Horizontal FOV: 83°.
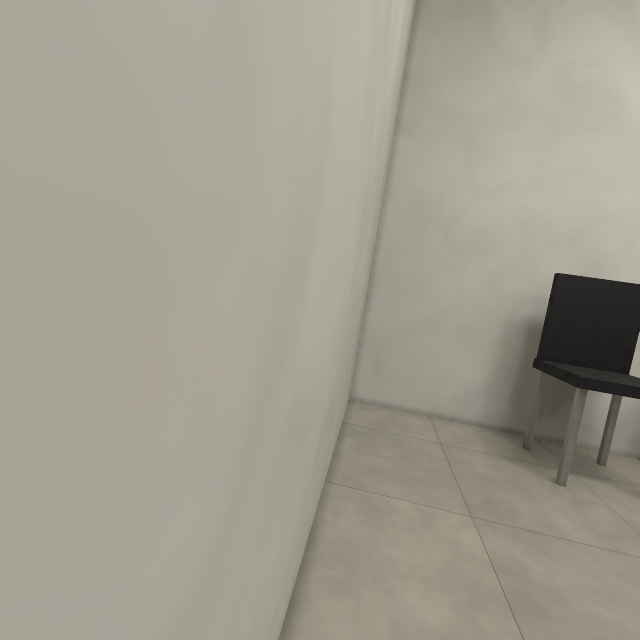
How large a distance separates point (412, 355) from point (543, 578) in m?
1.303

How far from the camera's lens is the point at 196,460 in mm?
182

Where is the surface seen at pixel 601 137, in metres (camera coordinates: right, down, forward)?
(1.517, -0.984, 1.932)

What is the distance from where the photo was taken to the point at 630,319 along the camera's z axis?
1.771 m

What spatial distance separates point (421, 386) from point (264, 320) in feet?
6.779

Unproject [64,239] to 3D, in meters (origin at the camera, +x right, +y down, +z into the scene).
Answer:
(-0.062, -0.019, 0.087)

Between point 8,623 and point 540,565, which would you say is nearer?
point 8,623

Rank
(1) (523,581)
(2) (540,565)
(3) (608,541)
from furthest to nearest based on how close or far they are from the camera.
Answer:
(3) (608,541), (2) (540,565), (1) (523,581)

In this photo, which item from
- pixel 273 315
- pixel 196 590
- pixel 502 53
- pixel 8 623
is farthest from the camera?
pixel 502 53

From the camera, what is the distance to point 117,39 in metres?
0.092

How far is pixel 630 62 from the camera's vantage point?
1.888m

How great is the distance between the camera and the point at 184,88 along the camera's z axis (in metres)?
0.122

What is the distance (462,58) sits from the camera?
201.7 cm

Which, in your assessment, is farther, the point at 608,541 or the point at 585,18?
the point at 585,18

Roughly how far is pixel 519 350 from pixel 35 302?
233.7 centimetres

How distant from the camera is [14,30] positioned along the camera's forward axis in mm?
68

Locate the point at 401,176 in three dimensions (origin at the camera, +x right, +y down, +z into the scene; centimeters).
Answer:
(48.0, -84.5, 211.1)

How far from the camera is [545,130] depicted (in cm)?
197.3

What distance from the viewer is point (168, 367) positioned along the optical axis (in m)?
0.142

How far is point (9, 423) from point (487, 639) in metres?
1.023

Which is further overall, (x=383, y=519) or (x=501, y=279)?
(x=501, y=279)

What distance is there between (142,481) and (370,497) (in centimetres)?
122.3

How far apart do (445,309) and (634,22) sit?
5.778ft
